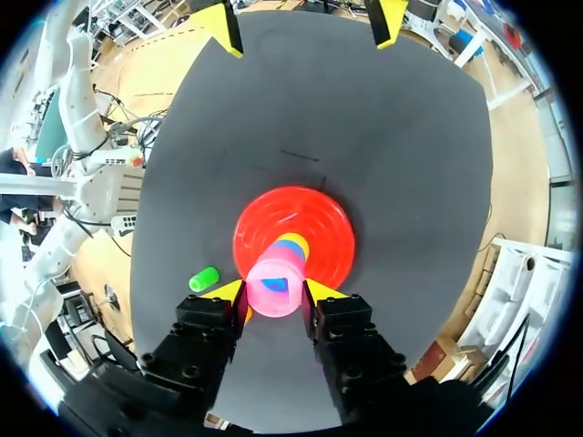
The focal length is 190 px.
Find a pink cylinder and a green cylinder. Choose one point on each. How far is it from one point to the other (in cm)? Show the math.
Pink cylinder: pixel (278, 263), depth ~ 11.1 cm
Green cylinder: pixel (209, 277), depth ~ 27.4 cm
Gap across the image ~ 12.9 cm
Depth gap = 27.4 - 11.1 = 16.3 cm
Straight-line distance = sqrt(gap across the image**2 + depth gap**2) = sqrt(12.9**2 + 16.3**2) = 20.8 cm
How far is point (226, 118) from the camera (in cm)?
28.9
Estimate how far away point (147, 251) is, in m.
0.339
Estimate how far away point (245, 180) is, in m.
0.285
